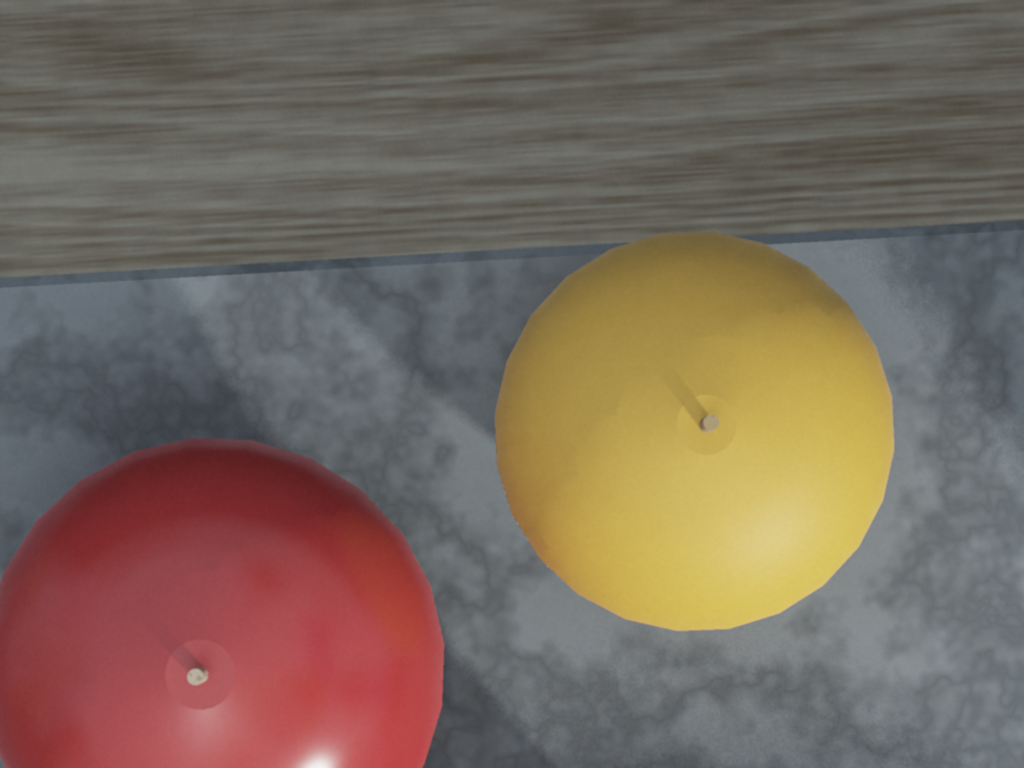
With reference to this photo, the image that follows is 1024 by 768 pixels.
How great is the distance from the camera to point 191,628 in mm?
544

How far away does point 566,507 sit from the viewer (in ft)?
1.85

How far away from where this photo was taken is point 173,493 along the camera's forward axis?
555 millimetres

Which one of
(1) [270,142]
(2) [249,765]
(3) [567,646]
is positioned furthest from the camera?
(1) [270,142]

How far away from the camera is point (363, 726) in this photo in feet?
1.81

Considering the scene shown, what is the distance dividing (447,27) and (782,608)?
69.0 cm

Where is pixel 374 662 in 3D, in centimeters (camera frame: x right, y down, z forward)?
(-2.2, 4.5, 55.3)

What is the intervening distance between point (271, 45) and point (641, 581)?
704mm

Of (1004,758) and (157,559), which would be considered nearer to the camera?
(157,559)

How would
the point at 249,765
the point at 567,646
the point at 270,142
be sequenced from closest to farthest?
the point at 249,765 → the point at 567,646 → the point at 270,142

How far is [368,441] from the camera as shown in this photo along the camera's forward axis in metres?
0.62

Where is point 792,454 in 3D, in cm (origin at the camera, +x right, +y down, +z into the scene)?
(4.5, 1.1, 55.7)

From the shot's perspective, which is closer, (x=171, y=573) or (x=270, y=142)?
(x=171, y=573)

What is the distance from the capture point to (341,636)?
1.802 ft

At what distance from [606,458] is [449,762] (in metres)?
0.08

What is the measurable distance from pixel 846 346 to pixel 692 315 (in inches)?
1.08

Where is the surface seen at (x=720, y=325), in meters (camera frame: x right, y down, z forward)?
(0.034, -0.009, 0.558)

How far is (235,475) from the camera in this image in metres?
0.56

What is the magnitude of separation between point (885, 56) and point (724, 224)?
0.277ft

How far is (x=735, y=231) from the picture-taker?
4.077 ft

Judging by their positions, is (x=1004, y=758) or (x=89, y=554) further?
(x=1004, y=758)

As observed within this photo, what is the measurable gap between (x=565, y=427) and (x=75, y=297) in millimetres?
105

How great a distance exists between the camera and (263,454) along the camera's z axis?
56.8 cm
